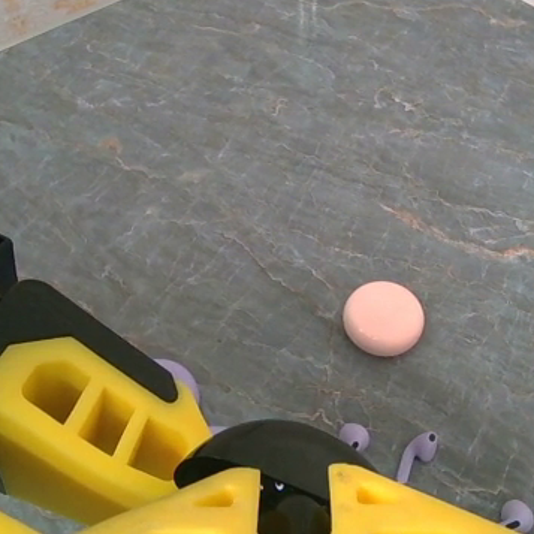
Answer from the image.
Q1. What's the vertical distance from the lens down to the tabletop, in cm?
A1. About 32.3 centimeters

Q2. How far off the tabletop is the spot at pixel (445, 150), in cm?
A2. About 0.0 centimeters

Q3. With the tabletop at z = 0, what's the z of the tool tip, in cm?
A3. About 22.7 centimeters

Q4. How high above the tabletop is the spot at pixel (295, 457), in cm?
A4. About 21.9 centimeters

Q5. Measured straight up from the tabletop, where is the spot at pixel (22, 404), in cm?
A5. About 22.1 centimeters

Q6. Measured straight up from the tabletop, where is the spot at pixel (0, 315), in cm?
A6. About 22.4 centimeters

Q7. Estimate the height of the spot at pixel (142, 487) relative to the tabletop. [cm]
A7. About 21.1 centimeters

